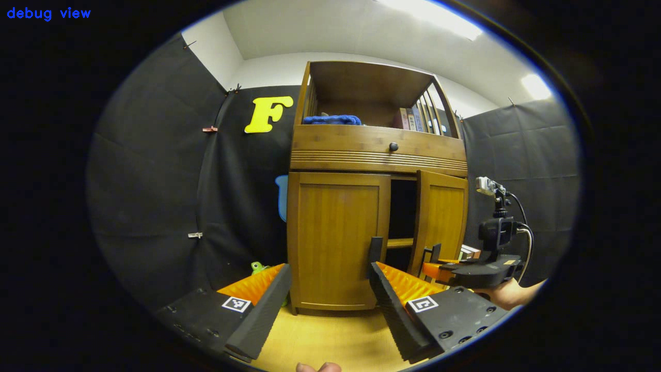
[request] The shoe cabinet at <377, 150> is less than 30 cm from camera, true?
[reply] No.
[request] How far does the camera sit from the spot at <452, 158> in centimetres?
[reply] 41.0 cm.
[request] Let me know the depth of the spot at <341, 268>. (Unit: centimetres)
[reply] 42.6 cm.
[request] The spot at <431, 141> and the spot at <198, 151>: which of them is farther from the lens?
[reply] The spot at <198, 151>.
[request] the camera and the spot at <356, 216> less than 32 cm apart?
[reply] No.
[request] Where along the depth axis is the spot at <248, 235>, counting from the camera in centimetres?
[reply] 84.4 cm.
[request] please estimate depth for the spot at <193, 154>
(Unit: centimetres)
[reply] 68.4 cm.
